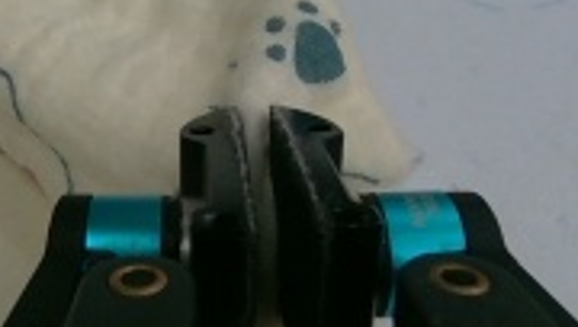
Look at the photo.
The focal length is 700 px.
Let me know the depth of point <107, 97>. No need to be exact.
11 centimetres
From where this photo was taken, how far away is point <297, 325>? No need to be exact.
9 centimetres
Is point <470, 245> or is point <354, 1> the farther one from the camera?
point <354, 1>
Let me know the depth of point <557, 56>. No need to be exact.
21 centimetres
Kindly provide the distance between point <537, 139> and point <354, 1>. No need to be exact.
6 centimetres
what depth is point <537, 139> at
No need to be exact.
19 centimetres
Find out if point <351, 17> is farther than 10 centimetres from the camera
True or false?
true
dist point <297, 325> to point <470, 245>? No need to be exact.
2 centimetres
